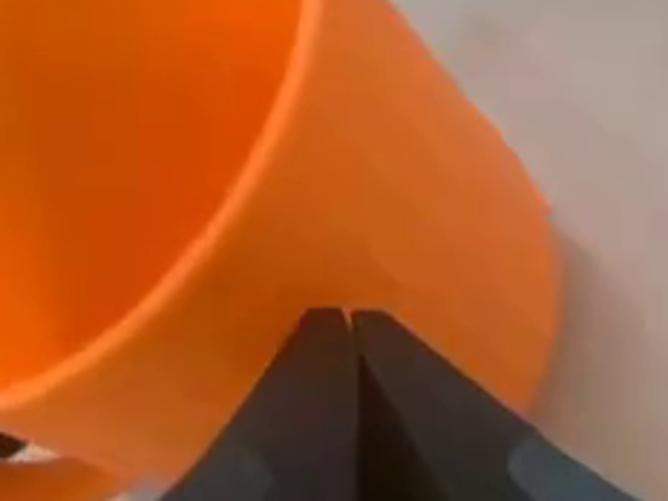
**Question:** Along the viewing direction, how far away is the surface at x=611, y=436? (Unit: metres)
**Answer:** 0.303 metres.

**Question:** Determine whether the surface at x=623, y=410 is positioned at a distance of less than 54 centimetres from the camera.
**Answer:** Yes.

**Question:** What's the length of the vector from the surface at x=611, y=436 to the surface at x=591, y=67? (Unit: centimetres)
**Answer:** 14.0 centimetres.

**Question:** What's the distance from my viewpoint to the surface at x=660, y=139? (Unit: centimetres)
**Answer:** 33.4 centimetres.

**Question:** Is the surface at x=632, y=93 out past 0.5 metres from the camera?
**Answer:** No.

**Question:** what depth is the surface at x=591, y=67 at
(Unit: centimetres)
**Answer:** 36.1 centimetres.

